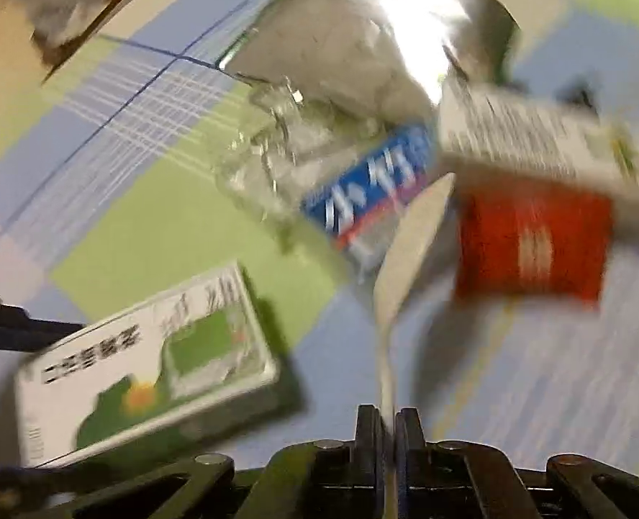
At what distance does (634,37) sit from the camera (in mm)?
283

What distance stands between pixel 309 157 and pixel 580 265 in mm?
137

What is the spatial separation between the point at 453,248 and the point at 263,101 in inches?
6.06

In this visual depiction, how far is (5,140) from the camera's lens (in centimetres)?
36.5

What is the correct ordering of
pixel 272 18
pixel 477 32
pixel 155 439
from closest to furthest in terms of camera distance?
pixel 155 439 < pixel 477 32 < pixel 272 18

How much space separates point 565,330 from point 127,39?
384mm

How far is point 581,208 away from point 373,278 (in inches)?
3.33

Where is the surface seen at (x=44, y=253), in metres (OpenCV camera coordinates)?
(-0.161, -0.006, 0.285)

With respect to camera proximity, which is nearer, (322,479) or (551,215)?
(322,479)

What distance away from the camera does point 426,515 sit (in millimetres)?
83

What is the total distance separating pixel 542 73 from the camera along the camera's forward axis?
27.7 cm

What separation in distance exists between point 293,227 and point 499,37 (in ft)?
0.438

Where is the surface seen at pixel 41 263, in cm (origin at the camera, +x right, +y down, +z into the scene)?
(-16.1, 0.0, 28.2)

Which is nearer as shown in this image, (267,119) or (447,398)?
(447,398)

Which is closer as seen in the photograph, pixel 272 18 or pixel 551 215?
pixel 551 215

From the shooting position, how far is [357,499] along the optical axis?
0.084 metres

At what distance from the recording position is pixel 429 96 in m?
0.235

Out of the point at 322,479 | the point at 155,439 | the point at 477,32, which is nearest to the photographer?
the point at 322,479

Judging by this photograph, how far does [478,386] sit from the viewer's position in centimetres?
19.4

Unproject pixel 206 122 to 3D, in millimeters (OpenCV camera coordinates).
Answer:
(-68, -81, 310)

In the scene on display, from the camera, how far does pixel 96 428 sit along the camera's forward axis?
179 mm

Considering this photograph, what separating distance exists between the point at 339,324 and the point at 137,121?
0.203m

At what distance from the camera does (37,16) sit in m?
0.939
